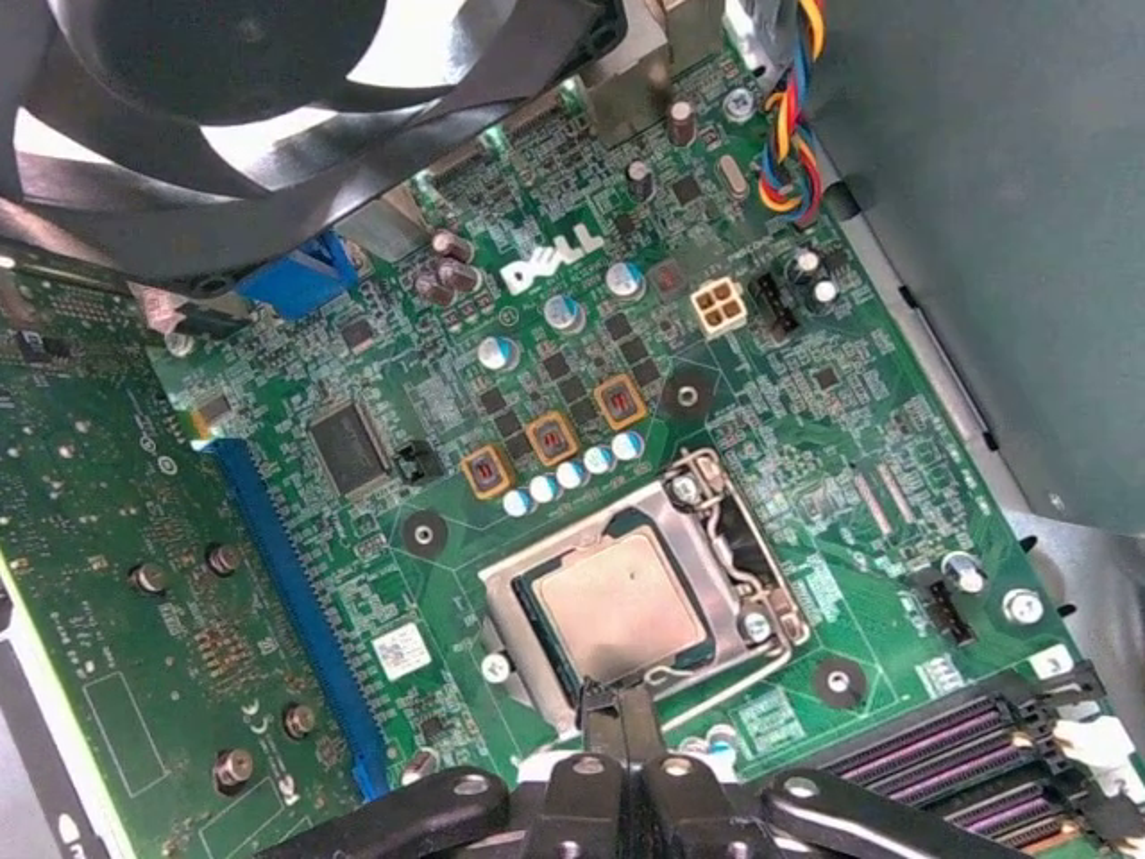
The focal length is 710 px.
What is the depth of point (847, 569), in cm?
16.6
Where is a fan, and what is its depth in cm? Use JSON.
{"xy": [129, 76], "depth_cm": 8.2}
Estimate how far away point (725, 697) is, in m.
0.169
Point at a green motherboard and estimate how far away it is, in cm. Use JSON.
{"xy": [813, 403], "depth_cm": 16.7}
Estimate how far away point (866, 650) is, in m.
0.165
